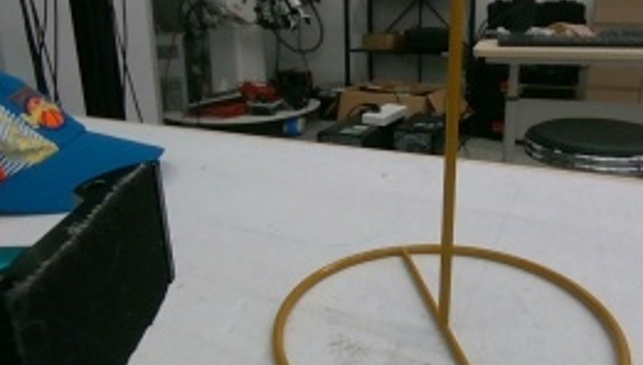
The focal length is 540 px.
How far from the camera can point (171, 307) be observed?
0.929 ft

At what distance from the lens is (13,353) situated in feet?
0.190

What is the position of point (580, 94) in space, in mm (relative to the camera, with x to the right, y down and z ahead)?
(1198, -404, 2390)

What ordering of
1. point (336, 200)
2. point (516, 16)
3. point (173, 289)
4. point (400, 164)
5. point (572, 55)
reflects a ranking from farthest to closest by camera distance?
1. point (516, 16)
2. point (572, 55)
3. point (400, 164)
4. point (336, 200)
5. point (173, 289)

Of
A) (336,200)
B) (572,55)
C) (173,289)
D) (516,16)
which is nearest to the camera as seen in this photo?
(173,289)

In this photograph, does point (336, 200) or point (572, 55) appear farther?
point (572, 55)

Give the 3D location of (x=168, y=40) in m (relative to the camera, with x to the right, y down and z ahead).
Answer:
(-0.850, -0.796, 3.009)

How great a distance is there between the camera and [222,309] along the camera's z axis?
0.916ft

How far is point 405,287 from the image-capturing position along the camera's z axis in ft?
0.954

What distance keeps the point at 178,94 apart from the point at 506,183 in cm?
286.9

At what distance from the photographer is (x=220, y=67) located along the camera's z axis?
3.199 meters

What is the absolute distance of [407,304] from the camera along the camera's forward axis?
0.274 m

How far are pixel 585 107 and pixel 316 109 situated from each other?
1.978 meters

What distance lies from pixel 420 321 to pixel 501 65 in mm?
2708

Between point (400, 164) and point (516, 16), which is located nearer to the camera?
point (400, 164)

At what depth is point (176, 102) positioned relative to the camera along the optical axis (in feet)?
10.184

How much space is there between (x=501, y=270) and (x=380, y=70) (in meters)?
3.309

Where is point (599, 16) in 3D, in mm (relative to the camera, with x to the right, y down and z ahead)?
(1205, -719, 2207)

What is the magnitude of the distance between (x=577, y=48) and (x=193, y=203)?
1273 mm

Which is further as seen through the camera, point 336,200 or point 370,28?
point 370,28

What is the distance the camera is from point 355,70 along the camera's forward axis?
3.562m

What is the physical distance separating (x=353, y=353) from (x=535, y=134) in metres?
1.045

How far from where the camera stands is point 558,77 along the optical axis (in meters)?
2.485
